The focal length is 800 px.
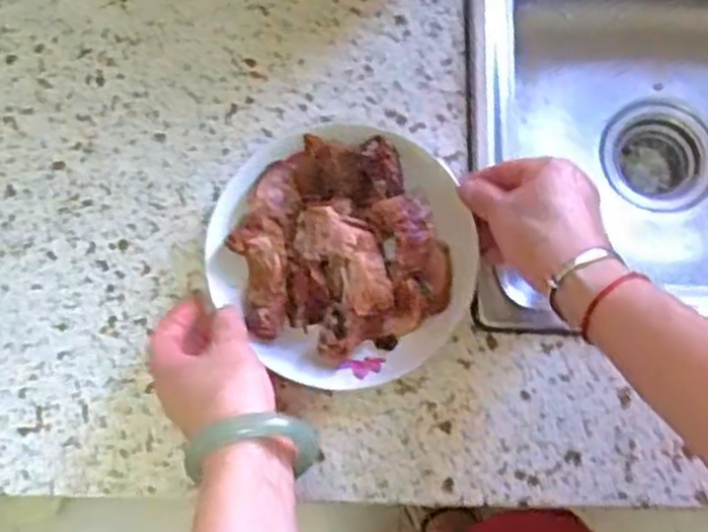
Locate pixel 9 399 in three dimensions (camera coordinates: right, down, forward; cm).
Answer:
(-22.6, 8.8, 52.5)

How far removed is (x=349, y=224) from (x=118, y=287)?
0.164 metres

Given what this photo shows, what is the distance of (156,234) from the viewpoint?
1.786 ft

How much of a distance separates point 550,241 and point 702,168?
424mm

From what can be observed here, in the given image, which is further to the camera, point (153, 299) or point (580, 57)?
point (580, 57)

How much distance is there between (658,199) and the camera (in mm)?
771

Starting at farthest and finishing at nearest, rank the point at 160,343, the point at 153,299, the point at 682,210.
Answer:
the point at 682,210 → the point at 153,299 → the point at 160,343

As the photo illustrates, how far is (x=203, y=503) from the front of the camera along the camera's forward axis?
15.07 inches

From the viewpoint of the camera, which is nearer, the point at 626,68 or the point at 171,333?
the point at 171,333

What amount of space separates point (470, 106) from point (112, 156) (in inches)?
9.95

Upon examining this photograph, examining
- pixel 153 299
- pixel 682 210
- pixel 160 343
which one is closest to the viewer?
pixel 160 343

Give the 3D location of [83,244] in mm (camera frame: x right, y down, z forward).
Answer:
(-185, -15, 544)

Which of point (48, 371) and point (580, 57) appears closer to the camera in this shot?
point (48, 371)

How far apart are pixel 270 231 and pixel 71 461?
0.197 m

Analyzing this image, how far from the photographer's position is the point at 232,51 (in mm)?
572

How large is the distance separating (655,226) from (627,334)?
16.38 inches

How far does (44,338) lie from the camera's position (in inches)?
20.92

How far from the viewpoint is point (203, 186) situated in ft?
1.803

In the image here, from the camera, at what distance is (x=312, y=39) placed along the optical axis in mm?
572

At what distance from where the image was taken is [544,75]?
2.613 feet

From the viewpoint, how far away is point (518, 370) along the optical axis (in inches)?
20.65

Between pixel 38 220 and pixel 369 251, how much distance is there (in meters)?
0.232

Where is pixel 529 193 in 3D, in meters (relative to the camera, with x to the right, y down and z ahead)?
(0.098, -0.041, 0.451)
